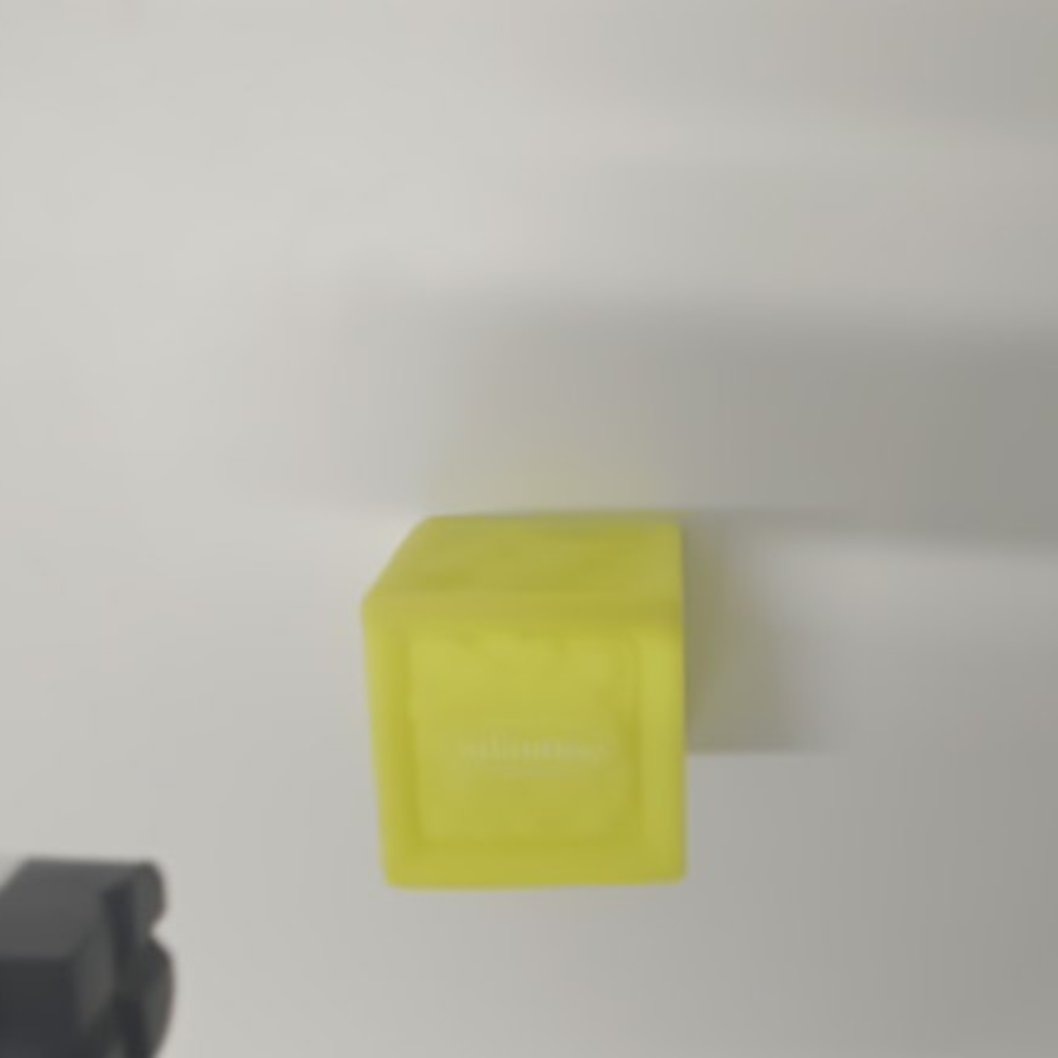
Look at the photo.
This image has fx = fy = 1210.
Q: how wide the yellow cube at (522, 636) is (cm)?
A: 5.2 cm
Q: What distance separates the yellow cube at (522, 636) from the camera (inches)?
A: 7.9 in
